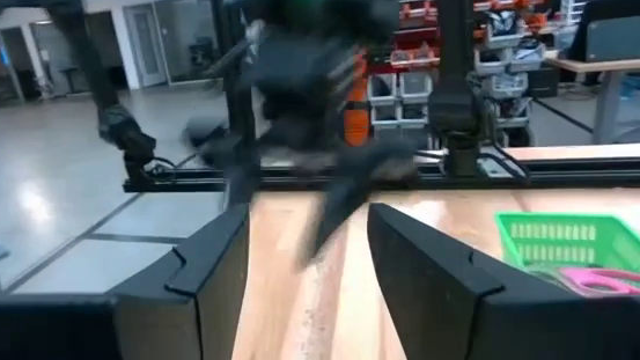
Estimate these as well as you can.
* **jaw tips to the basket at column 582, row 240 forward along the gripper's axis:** 0.238 meters
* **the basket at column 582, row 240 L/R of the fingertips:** right
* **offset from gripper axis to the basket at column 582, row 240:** 0.317 meters to the right and 0.168 meters down
